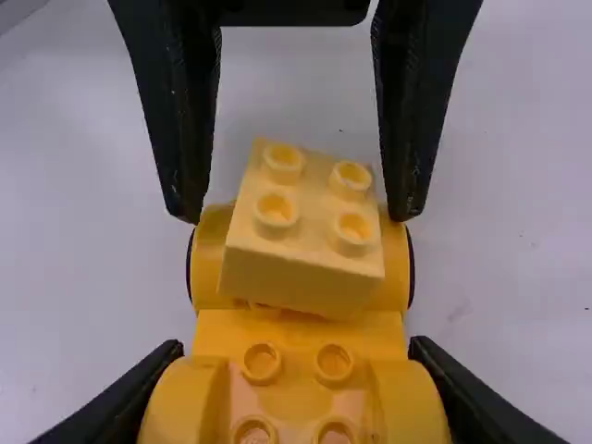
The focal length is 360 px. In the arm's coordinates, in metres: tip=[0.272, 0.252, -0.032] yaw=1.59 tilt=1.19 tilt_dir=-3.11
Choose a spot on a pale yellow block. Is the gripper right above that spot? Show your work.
Pale yellow block: at (301, 227)
Spot straight below the gripper: (299, 359)
Gap right in the image ~ 0.001 m
Gap up in the image ~ 0.015 m
Image right, in the arm's axes = (cos(yaw), sin(yaw)) = (cos(1.59), sin(1.59)) = (-0.019, 1.000)
Image up, in the arm's axes = (-sin(yaw), cos(yaw)) = (-1.000, -0.019)
Move = gap right * image right + gap up * image up = 0.001 * (-0.019, 1.000) + 0.015 * (-1.000, -0.019) = (-0.015, 0.001) m
New position = tip + move = (0.272, 0.252) + (-0.015, 0.001) = (0.257, 0.253) m
Distance to move = sqrt((-0.015)**2 + 0.001**2) = 0.015 m
Lined up (within 0.02 m)? 0.015 < 0.02, so yes
